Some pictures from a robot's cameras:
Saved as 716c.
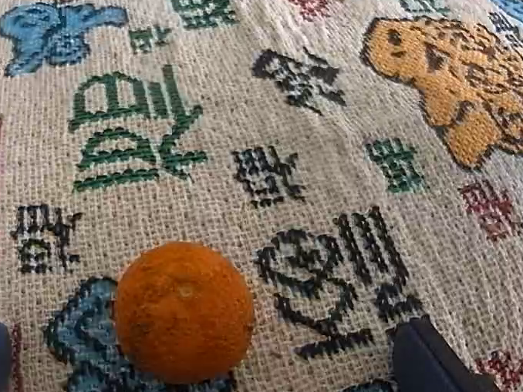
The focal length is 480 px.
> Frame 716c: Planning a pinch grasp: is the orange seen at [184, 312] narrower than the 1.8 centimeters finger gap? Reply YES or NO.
NO
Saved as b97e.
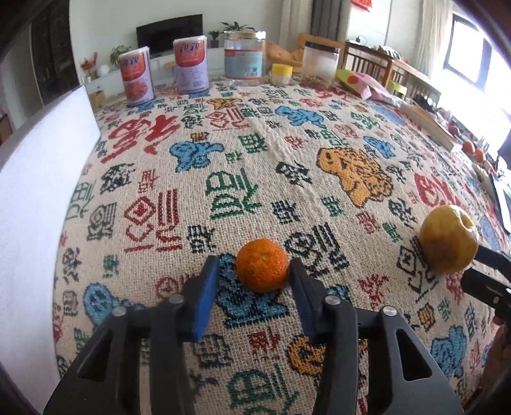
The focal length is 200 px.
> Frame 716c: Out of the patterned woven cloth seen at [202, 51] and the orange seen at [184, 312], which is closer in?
The orange is nearer.
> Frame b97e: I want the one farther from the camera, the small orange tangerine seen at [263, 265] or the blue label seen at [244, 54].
That would be the blue label.
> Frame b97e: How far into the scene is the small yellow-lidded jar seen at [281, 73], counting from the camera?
Roughly 35.0 centimeters from the viewpoint.
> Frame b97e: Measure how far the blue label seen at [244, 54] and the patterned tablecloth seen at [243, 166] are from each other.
Somewhere around 28.3 centimeters.
